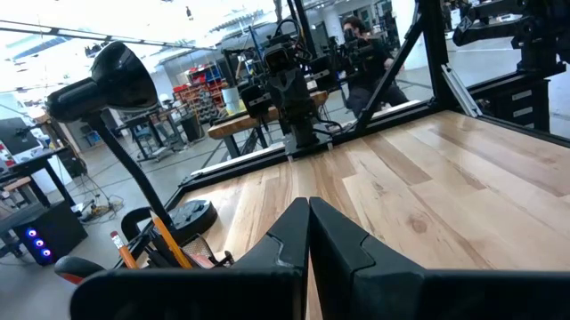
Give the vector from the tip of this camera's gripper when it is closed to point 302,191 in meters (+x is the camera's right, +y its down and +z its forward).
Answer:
(0.021, 0.039, 0.470)

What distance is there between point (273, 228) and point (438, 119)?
0.72m

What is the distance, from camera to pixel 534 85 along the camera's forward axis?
0.70 meters

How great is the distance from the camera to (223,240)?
1.651 ft

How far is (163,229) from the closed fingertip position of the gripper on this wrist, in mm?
256

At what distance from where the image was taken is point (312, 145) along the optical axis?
0.76 metres

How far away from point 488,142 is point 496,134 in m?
0.04

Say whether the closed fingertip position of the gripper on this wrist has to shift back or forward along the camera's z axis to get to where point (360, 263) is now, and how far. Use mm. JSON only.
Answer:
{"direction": "back", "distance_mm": 50}

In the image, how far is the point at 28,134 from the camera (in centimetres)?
362.5

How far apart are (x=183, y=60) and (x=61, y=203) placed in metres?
3.21

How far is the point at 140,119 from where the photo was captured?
5.42m

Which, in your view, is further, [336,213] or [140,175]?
[140,175]

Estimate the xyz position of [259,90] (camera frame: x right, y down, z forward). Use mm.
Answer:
(-66, -178, 707)

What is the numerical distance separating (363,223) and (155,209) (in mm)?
403

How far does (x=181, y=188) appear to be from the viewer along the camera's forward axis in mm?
808

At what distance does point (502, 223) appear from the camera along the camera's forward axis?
328 millimetres

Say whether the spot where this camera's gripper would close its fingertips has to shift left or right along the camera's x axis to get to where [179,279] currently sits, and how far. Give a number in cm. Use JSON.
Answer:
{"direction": "left", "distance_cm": 2.3}

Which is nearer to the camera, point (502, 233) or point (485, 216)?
point (502, 233)

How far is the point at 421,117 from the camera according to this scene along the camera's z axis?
74.0cm

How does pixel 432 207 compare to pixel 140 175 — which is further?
pixel 140 175

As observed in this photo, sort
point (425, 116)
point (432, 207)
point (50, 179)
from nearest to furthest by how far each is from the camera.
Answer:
point (432, 207), point (425, 116), point (50, 179)

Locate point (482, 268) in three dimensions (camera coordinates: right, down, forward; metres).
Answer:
(0.195, 0.105, 0.284)

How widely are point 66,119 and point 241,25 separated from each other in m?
5.16

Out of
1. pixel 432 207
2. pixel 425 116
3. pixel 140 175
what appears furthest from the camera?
pixel 425 116

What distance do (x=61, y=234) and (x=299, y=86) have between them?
3600 mm

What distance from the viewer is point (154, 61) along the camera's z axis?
515.3cm

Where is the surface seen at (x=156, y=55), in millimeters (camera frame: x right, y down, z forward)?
(-2331, -1916, 5120)
